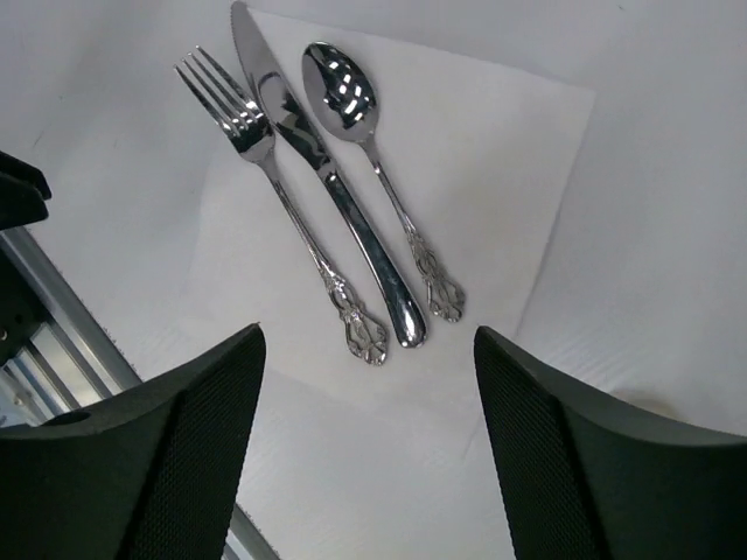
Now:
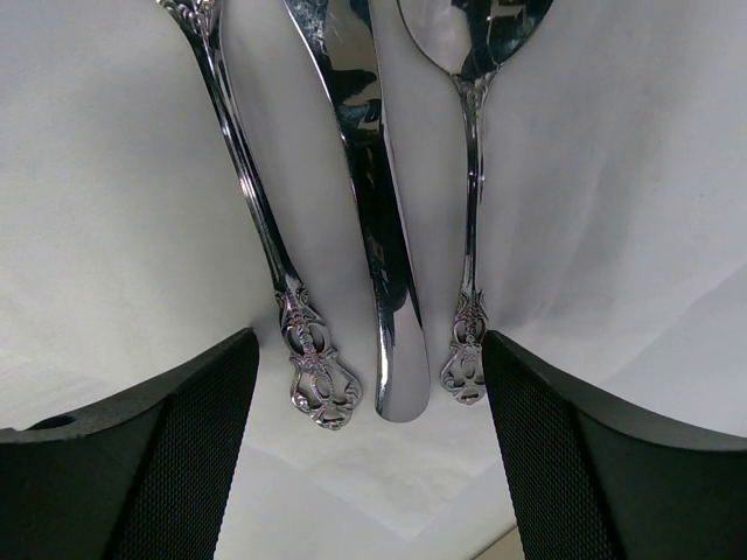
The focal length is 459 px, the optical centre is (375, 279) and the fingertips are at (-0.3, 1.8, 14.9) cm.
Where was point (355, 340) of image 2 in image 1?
[370, 294]
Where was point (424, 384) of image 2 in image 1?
[418, 312]
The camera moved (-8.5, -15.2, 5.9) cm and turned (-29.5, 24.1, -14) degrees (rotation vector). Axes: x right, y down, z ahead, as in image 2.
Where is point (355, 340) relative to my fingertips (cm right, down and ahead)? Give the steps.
Same point in image 1: (370, 294)
Lens distortion: small
With the camera's turn undone = (370, 294) rotated by (29.5, -24.1, 14) degrees = (176, -7)
Parallax in y = -7 - 340 = -347 px
Pixels from centre = -7 - 279 = -286 px
Depth = (focal length · move down - pixels from centre · move ahead) / parallax = (459 · (-15.2) - (-286) · 5.9) / (-347) = (-6976.8 - (-1687.4)) / (-347) = -5289.4 / (-347) = 15.2 cm
Right of the camera = (x - centre x) · depth / focal length = (355 - 375) · 15.2 / 459 = -0.7 cm
Down from the camera = (y - centre y) · depth / focal length = (340 - 279) · 15.2 / 459 = 2.0 cm
Offset = (right, down, depth) - fingertips = (-0.7, 2.0, 15.2) - (-0.3, 1.8, 14.9) = (-0.4, 0.2, 0.3) cm
Between the fingers? yes
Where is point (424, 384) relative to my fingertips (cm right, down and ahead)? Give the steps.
Same point in image 1: (418, 312)
Lens distortion: small
With the camera's turn undone = (418, 312) rotated by (29.5, -24.1, 14) degrees = (233, 39)
Parallax in y = 39 - 384 = -345 px
Pixels from centre = 39 - 279 = -240 px
Depth = (focal length · move down - pixels from centre · move ahead) / parallax = (459 · (-15.2) - (-240) · 5.9) / (-345) = (-6976.8 - (-1416)) / (-345) = -5560.8 / (-345) = 16.1 cm
Right of the camera = (x - centre x) · depth / focal length = (424 - 375) · 16.1 / 459 = 1.7 cm
Down from the camera = (y - centre y) · depth / focal length = (384 - 279) · 16.1 / 459 = 3.7 cm
Offset = (right, down, depth) - fingertips = (1.7, 3.7, 16.1) - (-0.3, 1.8, 14.9) = (2.0, 1.9, 1.2) cm
Between the fingers? no
